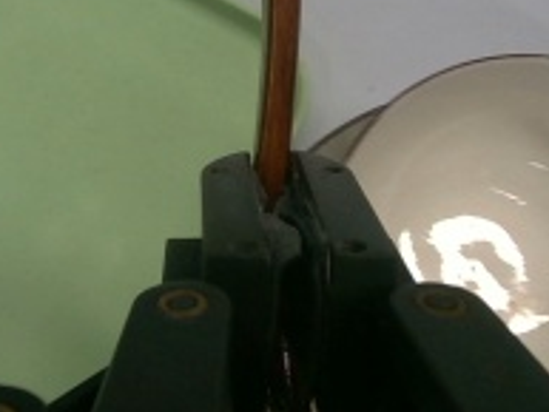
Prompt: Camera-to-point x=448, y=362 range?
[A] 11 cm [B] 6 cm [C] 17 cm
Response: B

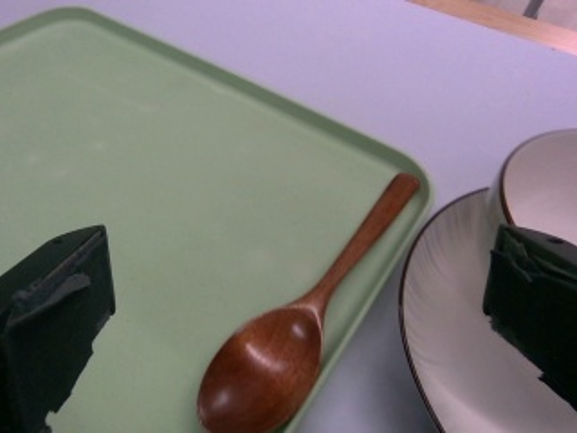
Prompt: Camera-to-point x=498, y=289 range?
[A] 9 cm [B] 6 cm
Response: A

